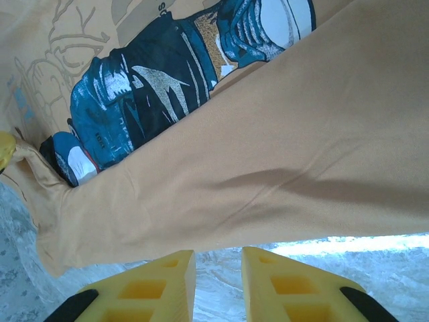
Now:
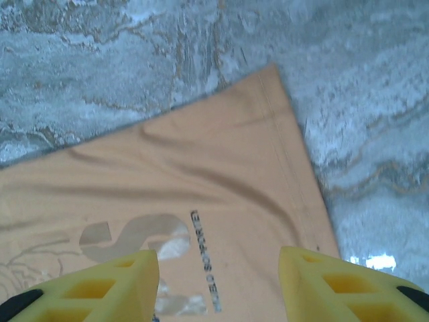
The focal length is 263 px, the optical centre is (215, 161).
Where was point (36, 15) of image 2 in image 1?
out of view
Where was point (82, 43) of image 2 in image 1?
out of view
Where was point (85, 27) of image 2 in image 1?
out of view
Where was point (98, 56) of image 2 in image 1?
out of view
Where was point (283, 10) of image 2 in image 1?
out of view
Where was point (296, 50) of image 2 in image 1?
out of view
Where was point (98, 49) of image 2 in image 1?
out of view
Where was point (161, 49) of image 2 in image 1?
out of view
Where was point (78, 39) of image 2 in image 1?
out of view
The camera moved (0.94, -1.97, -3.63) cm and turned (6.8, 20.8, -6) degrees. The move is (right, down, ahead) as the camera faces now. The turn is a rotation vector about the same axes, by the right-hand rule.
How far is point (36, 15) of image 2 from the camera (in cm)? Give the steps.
Match in image 1: out of view, so can't triangulate
Depth: about 20.1 cm
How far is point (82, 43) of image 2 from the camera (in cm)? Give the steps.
Match in image 1: out of view, so can't triangulate
Depth: about 19.5 cm
